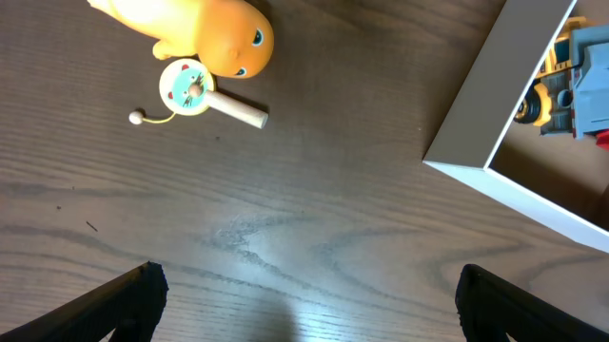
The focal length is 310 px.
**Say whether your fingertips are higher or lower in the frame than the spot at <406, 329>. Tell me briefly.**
In the frame, the fingertips appear higher than the spot at <406, 329>.

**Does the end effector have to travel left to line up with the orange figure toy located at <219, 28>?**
yes

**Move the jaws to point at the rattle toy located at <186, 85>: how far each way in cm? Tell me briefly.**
Translate 10.7 cm left and 2.0 cm up.

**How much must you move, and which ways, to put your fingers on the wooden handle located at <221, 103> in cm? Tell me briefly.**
Roughly 7.6 cm left, 0.6 cm up and 20.4 cm forward.

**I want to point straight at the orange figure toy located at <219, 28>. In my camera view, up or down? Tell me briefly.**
The gripper should go up.

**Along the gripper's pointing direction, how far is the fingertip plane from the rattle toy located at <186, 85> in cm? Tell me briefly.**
Still 21.1 cm.

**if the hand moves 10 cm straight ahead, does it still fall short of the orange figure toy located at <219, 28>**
yes

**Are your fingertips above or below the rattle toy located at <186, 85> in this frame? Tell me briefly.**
The fingertips appear below the rattle toy located at <186, 85> in the frame.

